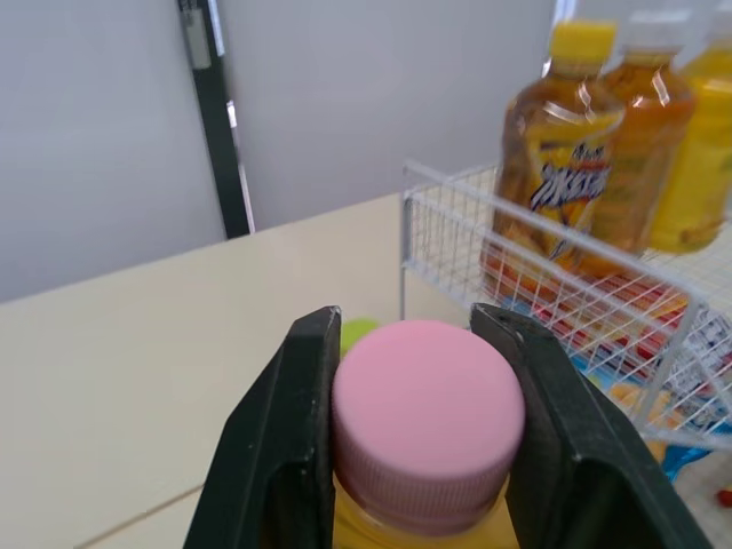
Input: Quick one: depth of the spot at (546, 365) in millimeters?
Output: 70
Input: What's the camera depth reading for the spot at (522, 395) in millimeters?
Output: 70
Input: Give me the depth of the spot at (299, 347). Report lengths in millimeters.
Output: 75
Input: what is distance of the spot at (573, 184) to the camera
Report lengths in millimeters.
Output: 216
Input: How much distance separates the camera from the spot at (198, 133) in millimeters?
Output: 736
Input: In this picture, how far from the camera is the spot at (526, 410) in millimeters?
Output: 69
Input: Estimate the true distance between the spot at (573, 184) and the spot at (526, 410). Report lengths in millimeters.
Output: 178
